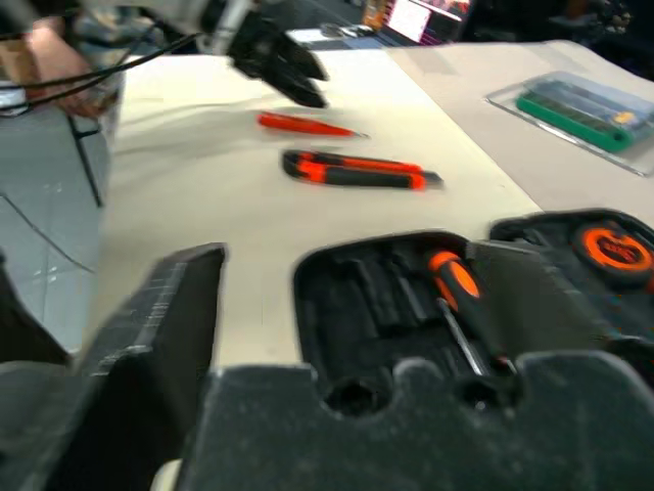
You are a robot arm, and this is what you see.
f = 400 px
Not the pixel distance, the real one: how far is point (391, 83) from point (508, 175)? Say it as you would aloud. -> Ten inches.
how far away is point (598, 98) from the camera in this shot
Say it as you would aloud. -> Twenty-one inches.
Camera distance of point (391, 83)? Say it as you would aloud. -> Twenty-three inches.
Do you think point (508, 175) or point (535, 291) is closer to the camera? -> Point (535, 291).
